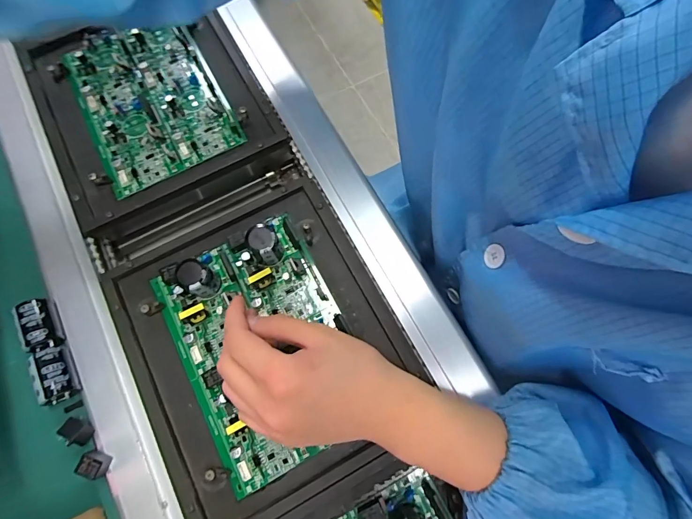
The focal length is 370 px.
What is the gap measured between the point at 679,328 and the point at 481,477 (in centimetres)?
15.2

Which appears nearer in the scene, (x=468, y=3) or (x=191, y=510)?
(x=468, y=3)

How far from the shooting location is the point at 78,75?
44.7cm

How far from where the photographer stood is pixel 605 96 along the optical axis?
146mm

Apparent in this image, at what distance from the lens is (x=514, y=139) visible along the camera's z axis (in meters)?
0.211

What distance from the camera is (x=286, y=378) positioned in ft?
0.726

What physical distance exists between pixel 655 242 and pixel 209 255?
34.9cm

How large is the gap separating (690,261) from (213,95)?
0.455 m

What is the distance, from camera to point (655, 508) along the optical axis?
0.245 m

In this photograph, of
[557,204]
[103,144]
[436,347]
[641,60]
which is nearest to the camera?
[641,60]

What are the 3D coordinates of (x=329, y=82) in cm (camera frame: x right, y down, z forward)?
(-6.3, -67.0, 141.4)

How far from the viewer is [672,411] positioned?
0.219 m

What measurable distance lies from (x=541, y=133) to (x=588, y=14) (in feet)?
0.173

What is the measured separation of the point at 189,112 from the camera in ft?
1.407

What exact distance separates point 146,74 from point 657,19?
48.3cm

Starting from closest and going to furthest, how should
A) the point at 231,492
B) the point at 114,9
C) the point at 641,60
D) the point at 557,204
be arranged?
the point at 641,60 < the point at 557,204 < the point at 114,9 < the point at 231,492

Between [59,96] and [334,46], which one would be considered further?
[334,46]

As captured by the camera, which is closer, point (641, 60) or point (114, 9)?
point (641, 60)

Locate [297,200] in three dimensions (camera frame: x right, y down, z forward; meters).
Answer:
(-0.051, -0.063, 0.398)

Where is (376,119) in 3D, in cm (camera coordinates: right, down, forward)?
(10.8, -49.1, 131.5)

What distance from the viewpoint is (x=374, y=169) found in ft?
4.546

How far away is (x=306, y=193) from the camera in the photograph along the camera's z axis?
0.393 m

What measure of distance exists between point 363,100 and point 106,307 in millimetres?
1181
